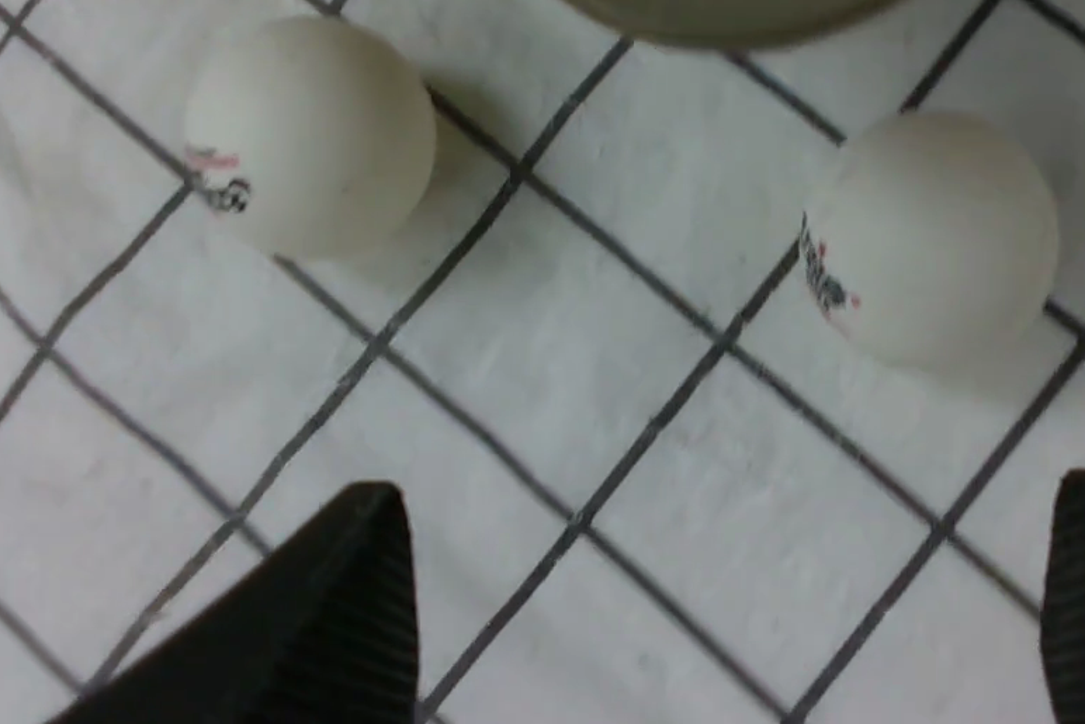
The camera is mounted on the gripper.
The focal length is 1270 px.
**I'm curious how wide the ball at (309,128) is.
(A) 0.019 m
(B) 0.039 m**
B

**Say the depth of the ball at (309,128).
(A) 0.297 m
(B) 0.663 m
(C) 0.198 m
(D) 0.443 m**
C

